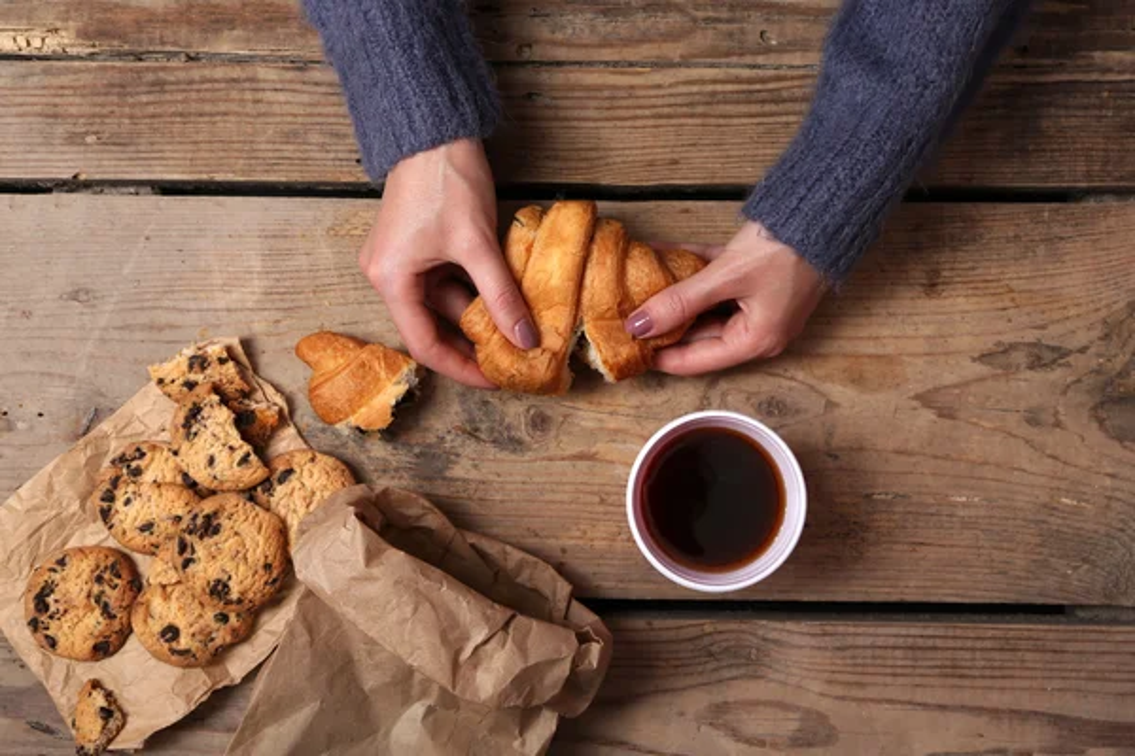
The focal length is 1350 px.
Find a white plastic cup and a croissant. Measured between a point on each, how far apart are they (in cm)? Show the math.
White plastic cup: pixel (780, 537), depth ≈ 68.4 cm
Croissant: pixel (576, 299), depth ≈ 67.7 cm
Gap across the image ≈ 15.9 cm
Depth gap = 68.4 - 67.7 = 0.7 cm
Distance = √(gap across the image² + depth gap²) = √(15.9² + 0.7²) = 15.9 cm
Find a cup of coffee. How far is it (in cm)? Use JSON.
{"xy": [715, 501], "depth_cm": 69.7}
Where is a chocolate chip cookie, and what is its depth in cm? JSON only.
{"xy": [186, 626], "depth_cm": 69.8}
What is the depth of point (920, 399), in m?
0.742
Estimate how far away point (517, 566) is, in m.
0.722
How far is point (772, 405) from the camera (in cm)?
74.2
